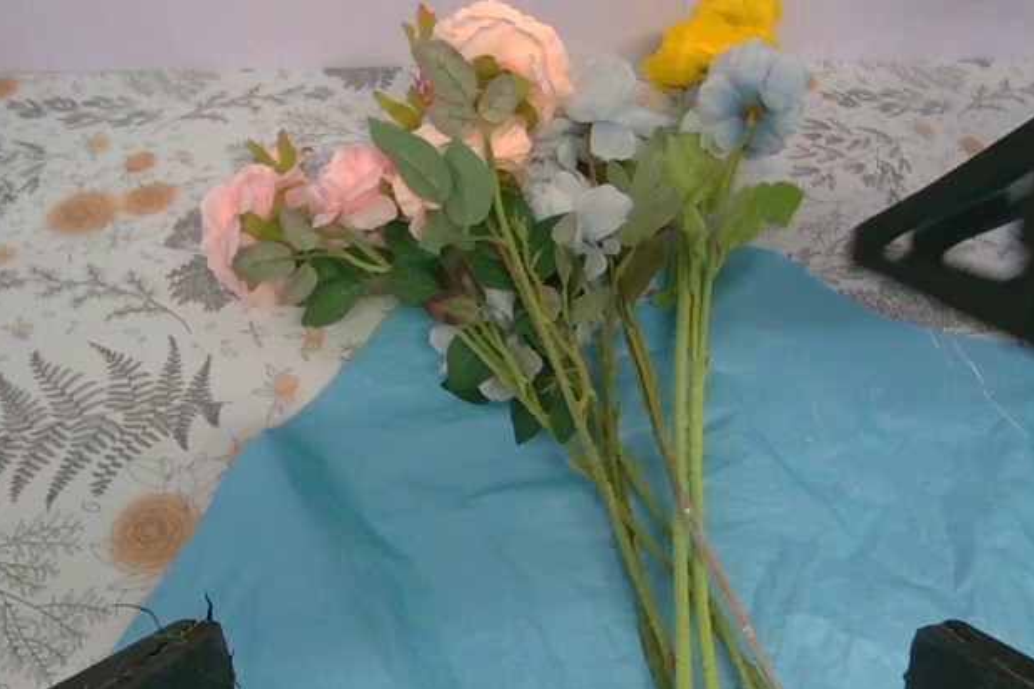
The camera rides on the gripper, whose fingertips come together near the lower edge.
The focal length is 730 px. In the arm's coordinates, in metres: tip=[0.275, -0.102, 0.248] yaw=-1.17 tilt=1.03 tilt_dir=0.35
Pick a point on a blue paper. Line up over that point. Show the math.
Blue paper: pixel (937, 492)
Spot straight below the gripper: below the image
Error right in the image ≈ 0.216 m
Error up in the image ≈ 0.151 m
Image right, in the arm's axes = (cos(yaw), sin(yaw)) = (cos(-1.17), sin(-1.17)) = (0.390, -0.921)
Image up, in the arm's axes = (-sin(yaw), cos(yaw)) = (0.921, 0.390)
Move = error right × image right + error up × image up = 0.216 × (0.390, -0.921) + 0.151 × (0.921, 0.390) = (0.223, -0.140) m
Target = tip + move = (0.275, -0.102) + (0.223, -0.140) = (0.498, -0.242) m
Length of the move = √(0.223² + (-0.140)²) = 0.263 m
Lined up already (within 0.02 m)? 0.263 ≥ 0.02, so no
